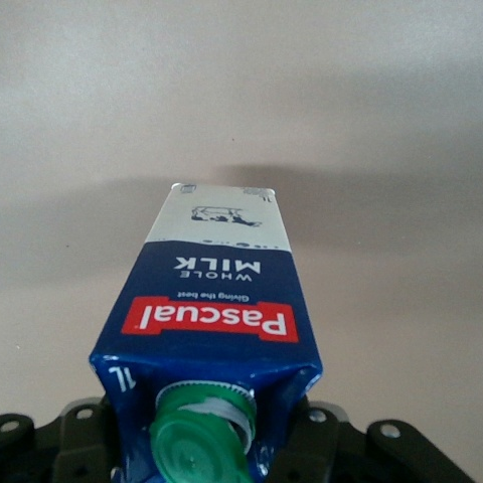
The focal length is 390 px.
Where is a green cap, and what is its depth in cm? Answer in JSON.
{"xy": [197, 433], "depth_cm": 10.0}
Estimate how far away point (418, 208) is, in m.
0.397
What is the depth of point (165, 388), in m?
0.110
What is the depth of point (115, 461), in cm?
11.8
